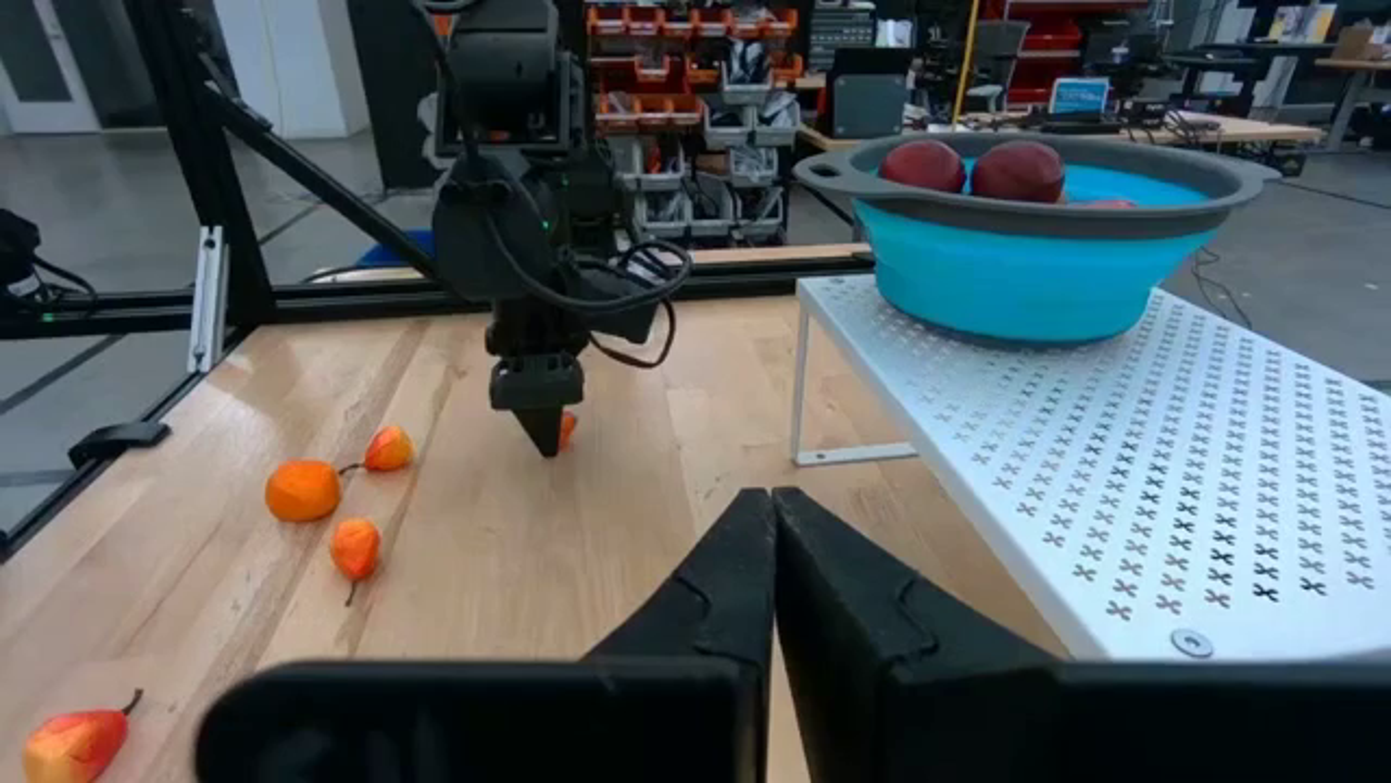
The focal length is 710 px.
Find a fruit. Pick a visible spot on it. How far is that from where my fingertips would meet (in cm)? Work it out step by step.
Where the fingertips would meet: at (767, 517), depth ≈ 10.9 cm
Fruit: at (301, 486), depth ≈ 45.5 cm
Forward = object depth - fingertip depth = 45.5 - 10.9 = 34.6 cm
Right of the fingertips ≈ -26.8 cm
Down from the fingertips ≈ 3.9 cm
Straight-line distance = √(forward² + right² + down²) = √(34.6² + (-26.8)² + 3.9²) = 43.9 cm
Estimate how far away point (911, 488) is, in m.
0.488
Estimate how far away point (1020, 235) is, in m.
0.303
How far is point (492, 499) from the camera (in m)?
0.481
